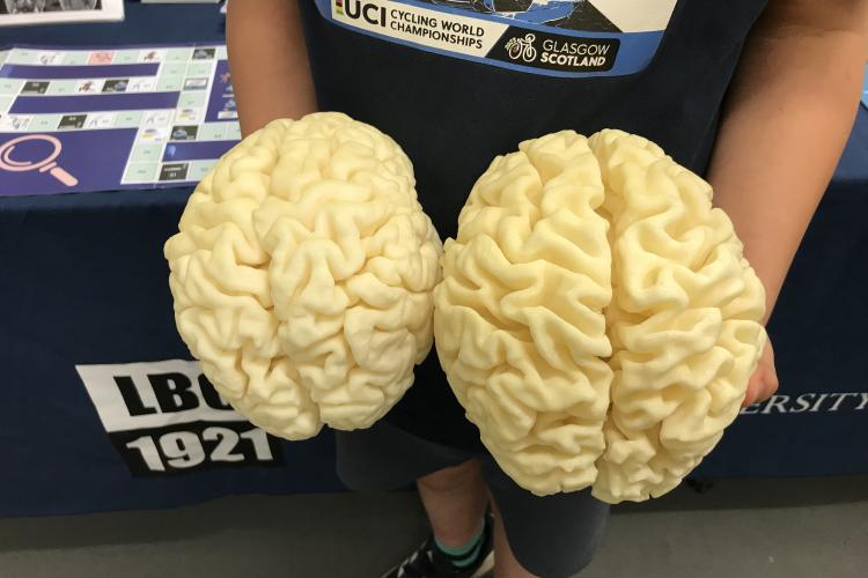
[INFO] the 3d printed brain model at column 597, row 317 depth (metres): 0.41
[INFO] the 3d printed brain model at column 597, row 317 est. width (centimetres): 15
